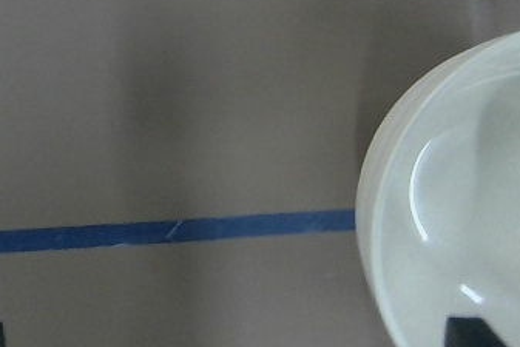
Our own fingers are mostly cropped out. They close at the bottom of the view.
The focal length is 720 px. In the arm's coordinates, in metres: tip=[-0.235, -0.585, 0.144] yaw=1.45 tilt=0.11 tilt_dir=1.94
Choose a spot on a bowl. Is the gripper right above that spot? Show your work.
Bowl: at (505, 198)
Spot straight below the gripper: (164, 193)
Offset right in the image ≈ 0.152 m
Offset up in the image ≈ -0.008 m
Image right, in the arm's axes = (cos(yaw), sin(yaw)) = (cos(1.45), sin(1.45)) = (0.121, 0.993)
Image up, in the arm's axes = (-sin(yaw), cos(yaw)) = (-0.993, 0.121)
Move = offset right × image right + offset up × image up = 0.152 × (0.121, 0.993) + (-0.008) × (-0.993, 0.121) = (0.026, 0.150) m
Goal = tip + move = (-0.235, -0.585) + (0.026, 0.150) = (-0.209, -0.435) m
Length of the move = √(0.026² + 0.150²) = 0.152 m
Lined up (within 0.02 m)? 0.152 ≥ 0.02, so no
